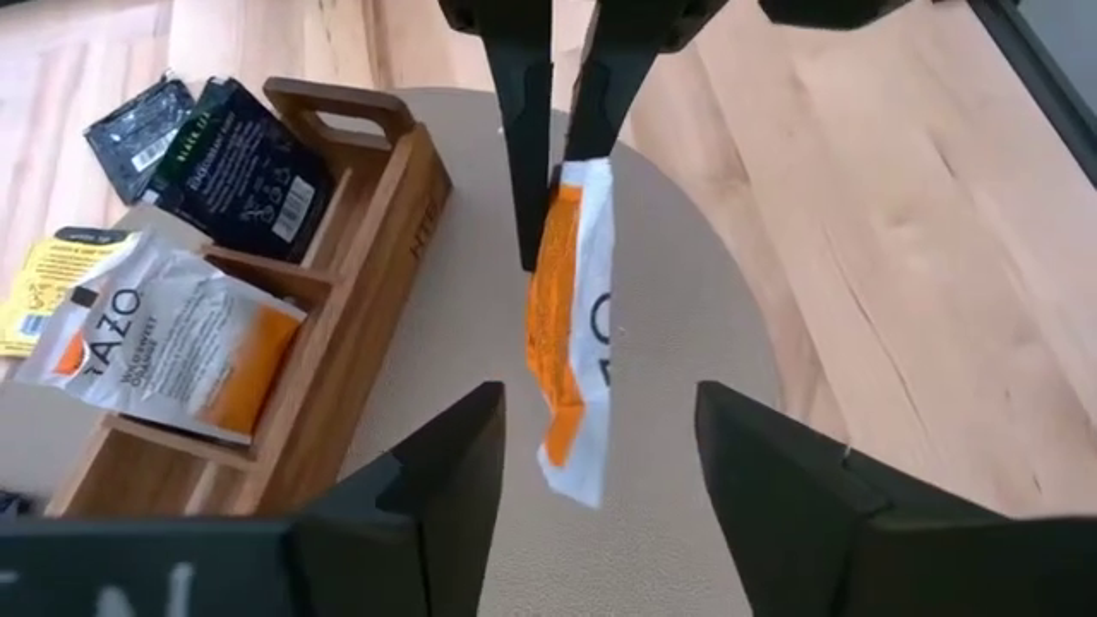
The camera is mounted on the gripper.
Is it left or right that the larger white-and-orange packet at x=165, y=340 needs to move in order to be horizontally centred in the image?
Right.

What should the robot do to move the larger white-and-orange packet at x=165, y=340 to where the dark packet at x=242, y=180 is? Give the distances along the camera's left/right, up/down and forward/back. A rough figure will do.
Right: 0.01 m; up: 0.07 m; forward: 0.03 m.

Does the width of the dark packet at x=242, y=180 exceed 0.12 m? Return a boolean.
False

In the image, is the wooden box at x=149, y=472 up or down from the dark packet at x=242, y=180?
Down.

